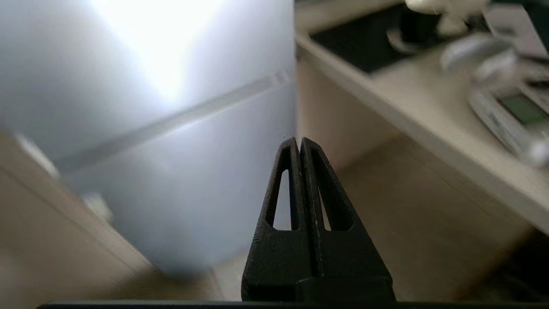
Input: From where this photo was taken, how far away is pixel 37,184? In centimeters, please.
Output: 65.2 centimeters
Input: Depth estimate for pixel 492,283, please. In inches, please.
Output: 41.0 inches
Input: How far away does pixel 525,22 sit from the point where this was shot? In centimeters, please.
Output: 56.0 centimeters
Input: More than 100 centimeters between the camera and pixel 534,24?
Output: No
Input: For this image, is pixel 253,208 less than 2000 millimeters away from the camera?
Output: Yes
